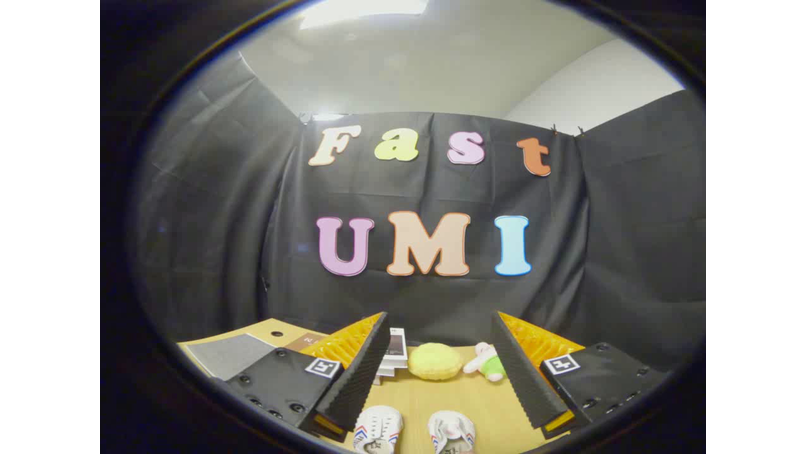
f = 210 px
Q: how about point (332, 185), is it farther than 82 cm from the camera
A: yes
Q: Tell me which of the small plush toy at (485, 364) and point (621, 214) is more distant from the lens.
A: point (621, 214)
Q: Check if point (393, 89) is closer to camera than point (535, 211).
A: no
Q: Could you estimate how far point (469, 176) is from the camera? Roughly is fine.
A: approximately 101 cm
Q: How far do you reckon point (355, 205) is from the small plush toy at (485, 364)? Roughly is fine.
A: approximately 100 cm
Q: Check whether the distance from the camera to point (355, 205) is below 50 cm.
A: no
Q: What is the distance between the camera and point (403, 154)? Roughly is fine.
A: approximately 112 cm
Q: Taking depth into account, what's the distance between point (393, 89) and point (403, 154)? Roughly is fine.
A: approximately 169 cm
